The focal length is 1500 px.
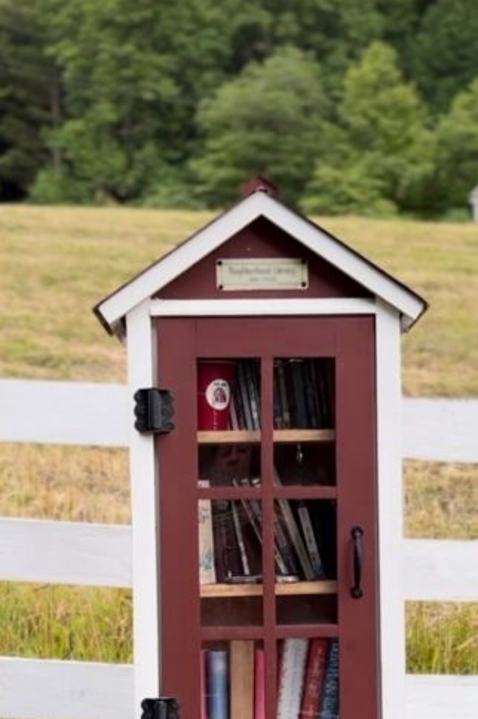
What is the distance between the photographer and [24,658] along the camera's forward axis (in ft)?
12.0

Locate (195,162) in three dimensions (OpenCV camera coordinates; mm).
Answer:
(-1765, -7980, 62584)

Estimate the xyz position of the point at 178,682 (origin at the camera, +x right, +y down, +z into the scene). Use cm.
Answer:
(-11, 57, 261)

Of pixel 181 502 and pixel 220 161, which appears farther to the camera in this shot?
pixel 220 161

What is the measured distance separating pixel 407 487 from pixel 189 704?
180 inches

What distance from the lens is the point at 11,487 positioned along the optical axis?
585cm

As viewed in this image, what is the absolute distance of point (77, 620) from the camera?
13.6 feet

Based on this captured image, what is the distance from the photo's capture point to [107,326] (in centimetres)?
274

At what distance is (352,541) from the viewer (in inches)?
103

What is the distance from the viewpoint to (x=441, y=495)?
699 cm

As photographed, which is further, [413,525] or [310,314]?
[413,525]

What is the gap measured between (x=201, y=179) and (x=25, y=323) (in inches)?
1879

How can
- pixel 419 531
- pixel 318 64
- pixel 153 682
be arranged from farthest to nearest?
pixel 318 64 > pixel 419 531 > pixel 153 682

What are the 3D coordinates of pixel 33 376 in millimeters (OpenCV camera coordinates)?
(-1552, 134, 11465)

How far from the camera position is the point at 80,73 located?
70516 mm

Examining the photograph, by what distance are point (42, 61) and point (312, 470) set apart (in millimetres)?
72213

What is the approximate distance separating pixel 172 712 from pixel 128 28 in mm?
72880

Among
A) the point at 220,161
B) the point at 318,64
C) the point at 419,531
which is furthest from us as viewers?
the point at 318,64

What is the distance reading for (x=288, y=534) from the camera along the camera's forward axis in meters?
2.67

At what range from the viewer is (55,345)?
13.4 metres

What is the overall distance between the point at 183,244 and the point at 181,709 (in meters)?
0.82

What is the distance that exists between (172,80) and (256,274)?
7015 cm
